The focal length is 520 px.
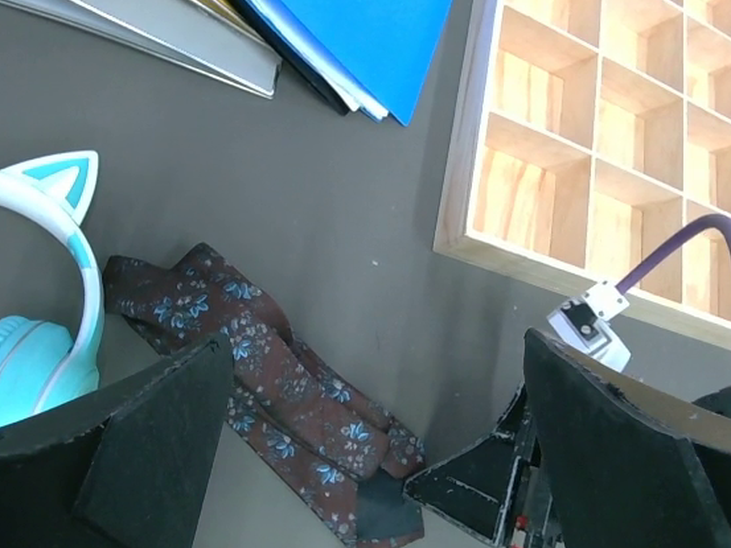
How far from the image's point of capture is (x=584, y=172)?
44.2 cm

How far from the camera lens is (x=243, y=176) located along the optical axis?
37.5 cm

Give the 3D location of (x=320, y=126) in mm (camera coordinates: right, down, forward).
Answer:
(-35, -116, 407)

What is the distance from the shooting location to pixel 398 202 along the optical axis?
0.417 metres

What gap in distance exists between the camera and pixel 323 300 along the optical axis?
14.83 inches

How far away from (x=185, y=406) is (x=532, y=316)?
374mm

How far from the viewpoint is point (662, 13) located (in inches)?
21.33

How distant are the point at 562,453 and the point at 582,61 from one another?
0.468 meters

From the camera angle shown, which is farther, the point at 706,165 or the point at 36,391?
the point at 706,165

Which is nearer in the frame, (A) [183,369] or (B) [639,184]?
(A) [183,369]

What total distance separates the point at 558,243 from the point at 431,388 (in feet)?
0.570

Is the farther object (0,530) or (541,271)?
(541,271)

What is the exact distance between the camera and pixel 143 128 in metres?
0.356

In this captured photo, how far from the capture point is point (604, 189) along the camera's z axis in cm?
48.6

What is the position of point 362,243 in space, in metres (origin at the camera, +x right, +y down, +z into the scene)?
(-0.002, -0.023, 0.398)

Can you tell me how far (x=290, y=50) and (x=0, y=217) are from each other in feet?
0.726

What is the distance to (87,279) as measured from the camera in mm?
288
